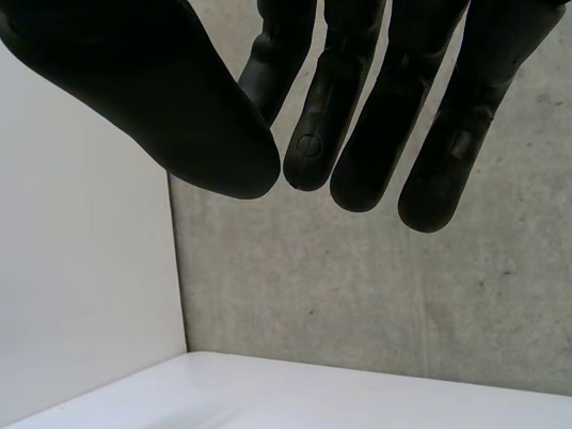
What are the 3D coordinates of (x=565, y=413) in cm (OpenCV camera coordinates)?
(34.6, 24.7, 50.6)

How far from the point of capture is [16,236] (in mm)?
709

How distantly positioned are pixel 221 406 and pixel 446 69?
62.0 cm

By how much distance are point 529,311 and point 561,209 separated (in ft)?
0.48

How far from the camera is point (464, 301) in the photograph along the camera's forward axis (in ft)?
2.05

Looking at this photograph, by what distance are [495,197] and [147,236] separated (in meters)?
0.70

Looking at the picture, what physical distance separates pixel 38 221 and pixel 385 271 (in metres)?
0.61

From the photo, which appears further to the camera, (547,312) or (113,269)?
(113,269)

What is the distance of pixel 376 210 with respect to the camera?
2.307 feet

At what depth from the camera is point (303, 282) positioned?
2.621 feet

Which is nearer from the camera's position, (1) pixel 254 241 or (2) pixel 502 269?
(2) pixel 502 269

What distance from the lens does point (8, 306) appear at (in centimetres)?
68.6

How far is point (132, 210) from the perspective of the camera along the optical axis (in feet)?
2.97

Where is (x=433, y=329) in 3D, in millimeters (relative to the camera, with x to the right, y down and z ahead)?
(234, 181, 655)

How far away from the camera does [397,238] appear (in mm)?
683

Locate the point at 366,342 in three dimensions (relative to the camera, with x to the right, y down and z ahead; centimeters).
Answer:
(14.0, 22.2, 72.6)

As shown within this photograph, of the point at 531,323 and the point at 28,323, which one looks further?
the point at 28,323

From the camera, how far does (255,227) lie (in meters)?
0.86

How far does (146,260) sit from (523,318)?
0.73m

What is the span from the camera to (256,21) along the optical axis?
834mm
